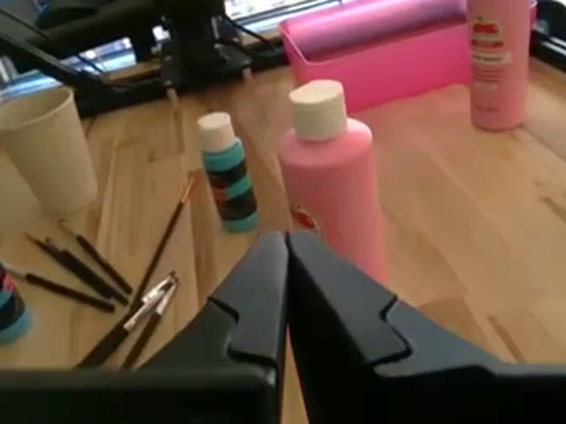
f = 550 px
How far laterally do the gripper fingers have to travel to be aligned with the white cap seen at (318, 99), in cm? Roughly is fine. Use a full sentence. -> In the left-right direction, the white cap seen at (318, 99) is displaced from the claw by 3 cm to the right.
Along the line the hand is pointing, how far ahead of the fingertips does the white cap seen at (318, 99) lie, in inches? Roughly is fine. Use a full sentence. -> Moving straight along its axis, the tool tip reaches the level of the white cap seen at (318, 99) after 6 in.
